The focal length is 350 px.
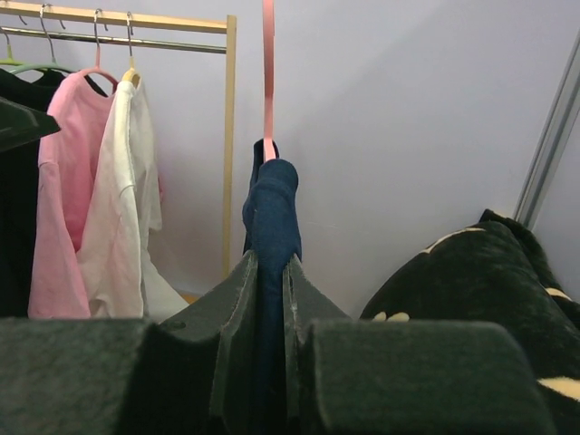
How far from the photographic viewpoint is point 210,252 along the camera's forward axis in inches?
34.25

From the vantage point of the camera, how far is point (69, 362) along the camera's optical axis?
3.1 cm

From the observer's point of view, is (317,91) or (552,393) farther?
(317,91)

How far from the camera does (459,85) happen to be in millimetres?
630

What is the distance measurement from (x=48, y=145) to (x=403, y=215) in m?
0.62

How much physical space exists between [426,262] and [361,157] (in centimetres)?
25.5

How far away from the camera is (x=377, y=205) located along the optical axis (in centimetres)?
73.6

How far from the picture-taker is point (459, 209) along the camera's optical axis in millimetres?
700

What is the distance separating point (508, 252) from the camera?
546 millimetres

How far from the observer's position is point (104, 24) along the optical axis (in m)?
0.52

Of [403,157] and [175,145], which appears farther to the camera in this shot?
[175,145]

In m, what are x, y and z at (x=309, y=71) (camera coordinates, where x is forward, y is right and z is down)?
(0.681, 0.043, -0.279)

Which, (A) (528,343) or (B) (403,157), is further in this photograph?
(B) (403,157)

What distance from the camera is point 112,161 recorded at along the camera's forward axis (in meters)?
0.40

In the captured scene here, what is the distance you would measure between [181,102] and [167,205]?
246mm

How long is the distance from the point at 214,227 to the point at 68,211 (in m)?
0.42

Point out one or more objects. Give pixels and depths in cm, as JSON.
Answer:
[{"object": "navy t-shirt", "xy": [275, 204], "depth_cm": 15.1}]

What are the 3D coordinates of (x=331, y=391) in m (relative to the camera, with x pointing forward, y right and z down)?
(0.031, 0.004, 0.016)
